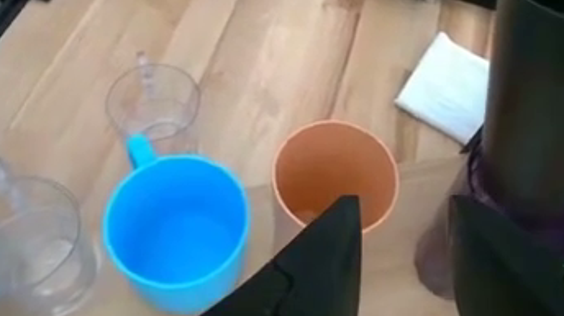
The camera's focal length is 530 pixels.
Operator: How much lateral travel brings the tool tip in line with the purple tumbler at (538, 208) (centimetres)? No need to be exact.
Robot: right 9 cm
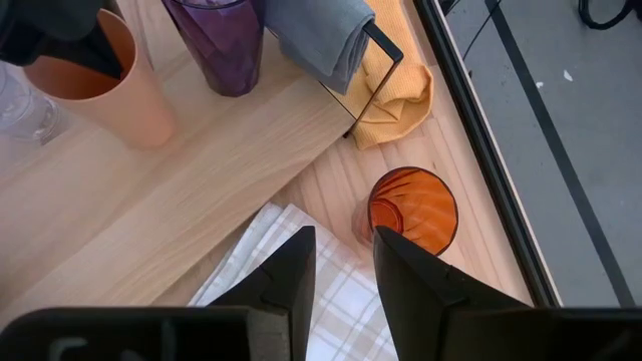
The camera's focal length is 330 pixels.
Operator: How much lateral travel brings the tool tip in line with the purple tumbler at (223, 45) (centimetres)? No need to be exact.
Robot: left 9 cm
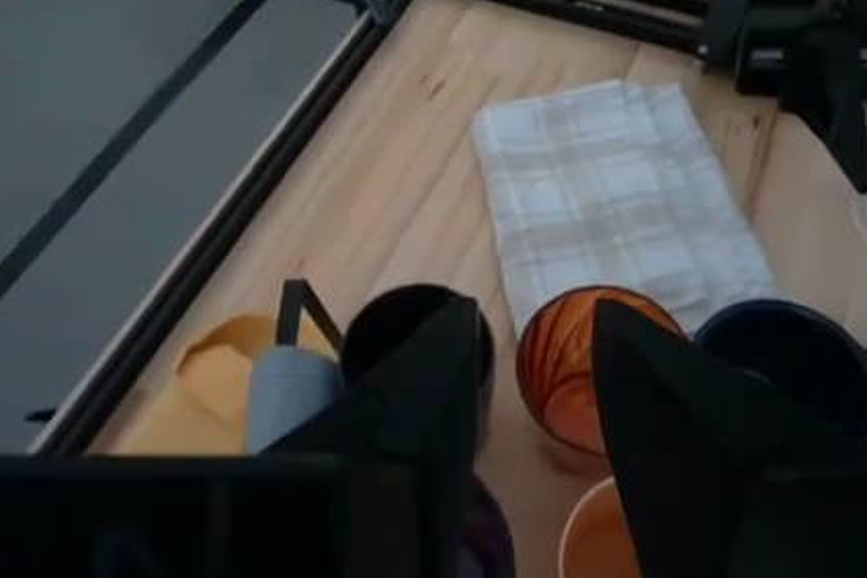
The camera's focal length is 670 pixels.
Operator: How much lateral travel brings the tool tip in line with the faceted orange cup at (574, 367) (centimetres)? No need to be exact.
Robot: right 5 cm
